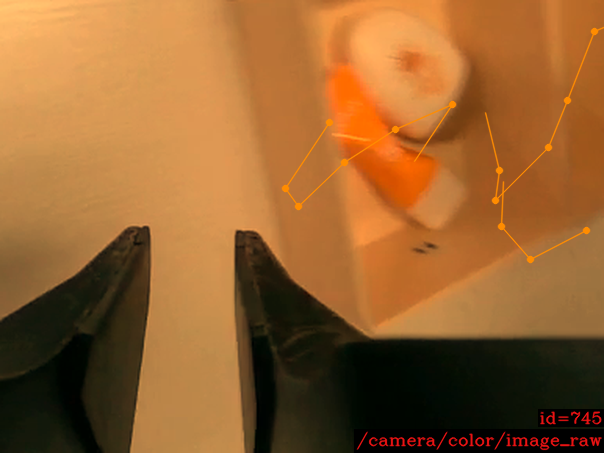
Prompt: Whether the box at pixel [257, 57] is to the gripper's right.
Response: yes

